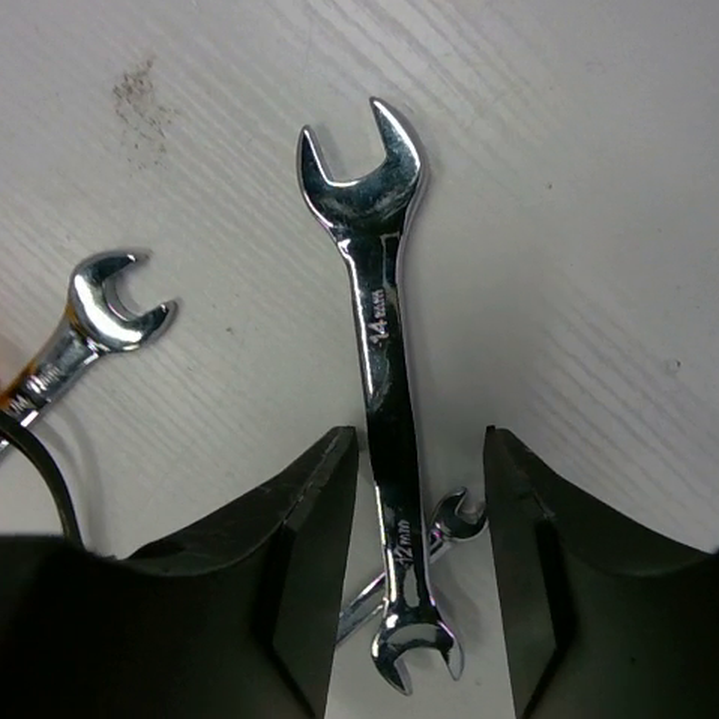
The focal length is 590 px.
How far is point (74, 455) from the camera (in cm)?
15.6
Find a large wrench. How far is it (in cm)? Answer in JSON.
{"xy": [365, 213], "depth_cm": 13.5}
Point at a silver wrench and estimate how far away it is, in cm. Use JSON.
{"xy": [455, 526], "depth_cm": 15.4}
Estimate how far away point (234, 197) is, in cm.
13.9
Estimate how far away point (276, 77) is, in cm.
13.3
